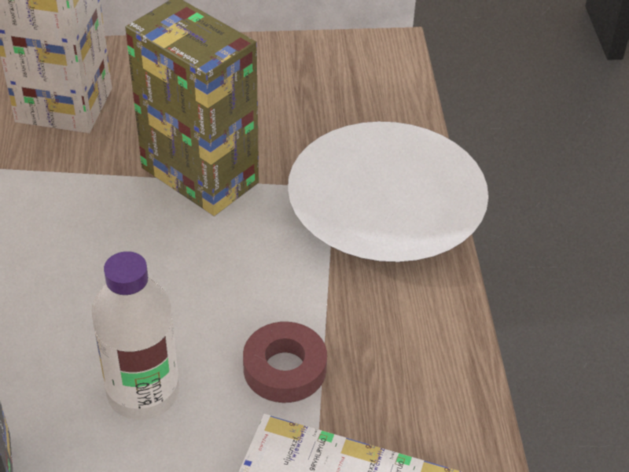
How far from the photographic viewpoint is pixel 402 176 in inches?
42.18

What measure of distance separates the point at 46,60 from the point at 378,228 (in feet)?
1.125

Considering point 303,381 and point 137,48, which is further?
point 137,48

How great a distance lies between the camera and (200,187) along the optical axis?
102.2 centimetres

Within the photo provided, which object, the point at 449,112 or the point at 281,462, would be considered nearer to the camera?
the point at 281,462

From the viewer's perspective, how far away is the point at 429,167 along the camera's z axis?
42.32 inches

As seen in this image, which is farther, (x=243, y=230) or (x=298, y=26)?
(x=298, y=26)

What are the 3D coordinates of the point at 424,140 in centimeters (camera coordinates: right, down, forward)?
(10.5, -9.1, 108.5)

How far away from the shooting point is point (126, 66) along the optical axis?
118.3 cm

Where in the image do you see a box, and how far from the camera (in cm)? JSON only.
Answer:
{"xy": [195, 103], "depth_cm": 95.0}

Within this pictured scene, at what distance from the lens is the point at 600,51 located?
2.340 meters

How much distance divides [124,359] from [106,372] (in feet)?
0.111

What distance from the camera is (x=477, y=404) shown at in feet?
2.953

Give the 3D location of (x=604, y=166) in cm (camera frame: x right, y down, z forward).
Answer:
(53.4, -12.8, 210.1)

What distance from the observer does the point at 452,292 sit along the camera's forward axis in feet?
3.216

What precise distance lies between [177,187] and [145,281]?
26.3 cm

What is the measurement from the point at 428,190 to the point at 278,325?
222mm

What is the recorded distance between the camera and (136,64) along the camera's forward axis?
3.212 ft
